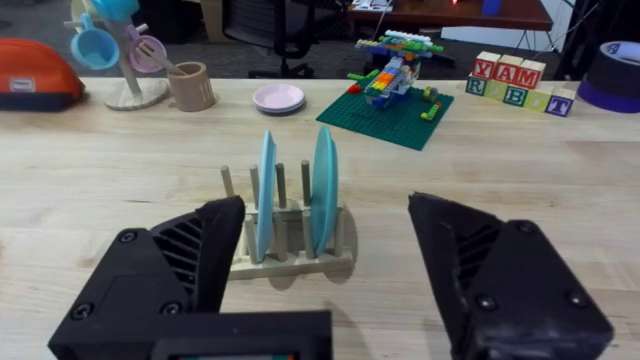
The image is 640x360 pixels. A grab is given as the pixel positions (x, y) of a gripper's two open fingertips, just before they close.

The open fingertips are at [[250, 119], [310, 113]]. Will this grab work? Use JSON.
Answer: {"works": false, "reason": "slips"}

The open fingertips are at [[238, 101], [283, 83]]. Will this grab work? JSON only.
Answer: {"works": false, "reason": "slips"}

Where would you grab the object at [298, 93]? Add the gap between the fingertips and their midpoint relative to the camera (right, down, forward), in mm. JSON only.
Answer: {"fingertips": [[250, 106], [307, 101]], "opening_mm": 90, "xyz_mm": [-70, -112, 572]}

